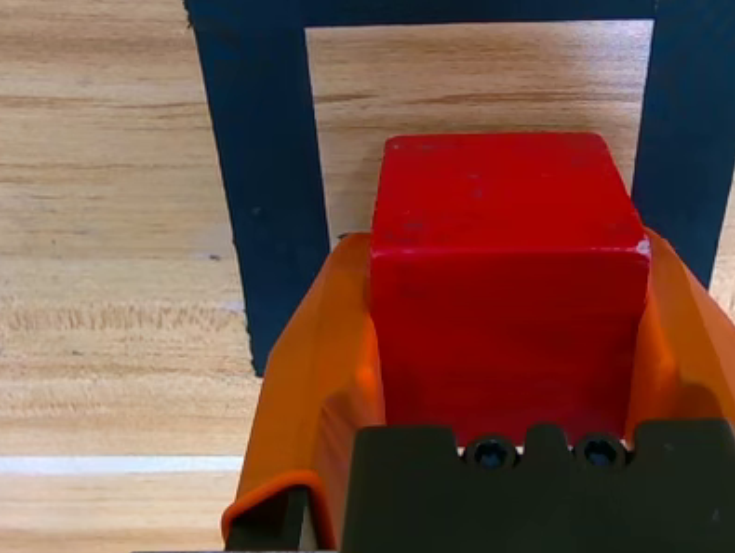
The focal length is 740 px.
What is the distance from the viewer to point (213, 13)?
0.426 feet

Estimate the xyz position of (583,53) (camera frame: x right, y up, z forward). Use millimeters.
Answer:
(39, 40, 127)

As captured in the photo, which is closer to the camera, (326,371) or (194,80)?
(326,371)

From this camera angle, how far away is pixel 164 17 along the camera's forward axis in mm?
131

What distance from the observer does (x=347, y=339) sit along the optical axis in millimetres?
110

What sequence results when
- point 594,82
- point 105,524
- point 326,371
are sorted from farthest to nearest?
point 105,524 → point 594,82 → point 326,371

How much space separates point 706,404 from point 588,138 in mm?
57

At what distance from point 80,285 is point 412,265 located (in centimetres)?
9.2

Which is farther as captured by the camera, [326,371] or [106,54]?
[106,54]

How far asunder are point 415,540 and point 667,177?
9.8 centimetres

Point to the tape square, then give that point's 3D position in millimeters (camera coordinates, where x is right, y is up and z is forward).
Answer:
(268, 118), at (-19, 30, 140)

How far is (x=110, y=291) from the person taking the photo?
168mm

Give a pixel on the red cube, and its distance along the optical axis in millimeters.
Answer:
[507,274], 106 millimeters

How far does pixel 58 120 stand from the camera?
145 mm

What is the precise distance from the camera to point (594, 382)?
0.117 meters

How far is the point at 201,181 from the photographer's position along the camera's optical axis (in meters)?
0.150

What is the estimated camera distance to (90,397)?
0.614 ft

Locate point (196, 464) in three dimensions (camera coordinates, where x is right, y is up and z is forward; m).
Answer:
(-0.043, -0.048, 0.198)
